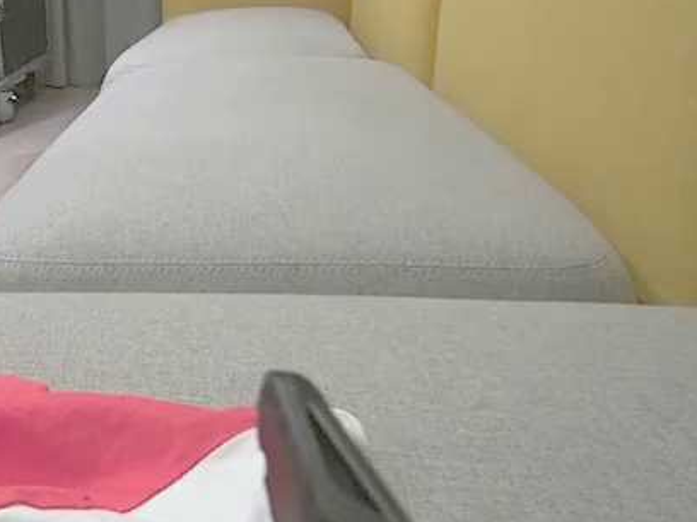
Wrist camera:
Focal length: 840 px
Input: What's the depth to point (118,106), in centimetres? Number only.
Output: 120.6
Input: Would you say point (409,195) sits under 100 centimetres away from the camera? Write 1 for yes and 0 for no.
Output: 1
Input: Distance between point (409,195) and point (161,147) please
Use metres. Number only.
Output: 0.273
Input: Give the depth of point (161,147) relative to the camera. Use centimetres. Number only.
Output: 90.0
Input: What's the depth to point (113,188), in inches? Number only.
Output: 30.6
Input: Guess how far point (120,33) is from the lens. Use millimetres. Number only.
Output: 3643
